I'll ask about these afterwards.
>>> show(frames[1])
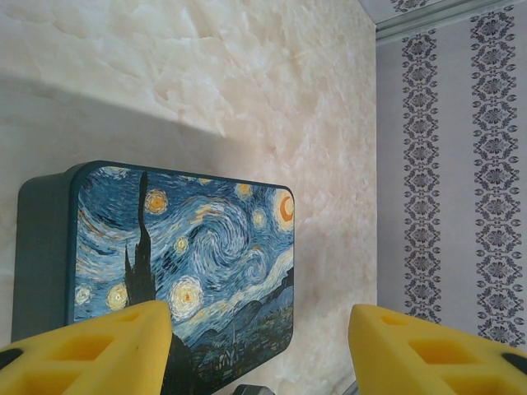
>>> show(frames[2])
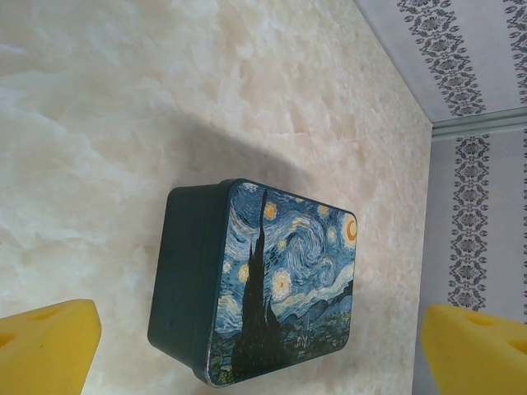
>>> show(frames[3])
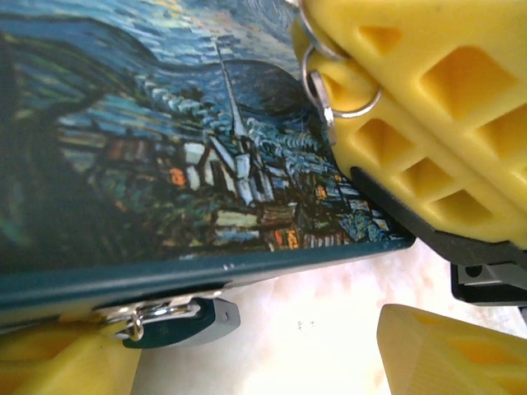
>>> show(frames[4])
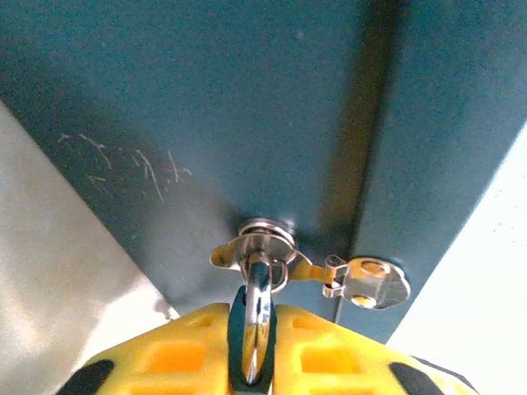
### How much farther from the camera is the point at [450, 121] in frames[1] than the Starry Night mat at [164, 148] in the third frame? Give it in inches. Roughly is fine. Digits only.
25

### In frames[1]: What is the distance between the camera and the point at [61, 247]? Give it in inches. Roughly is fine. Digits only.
5

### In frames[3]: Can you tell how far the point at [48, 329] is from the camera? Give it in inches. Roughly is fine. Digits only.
3

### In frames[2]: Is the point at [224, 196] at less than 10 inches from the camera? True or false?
True

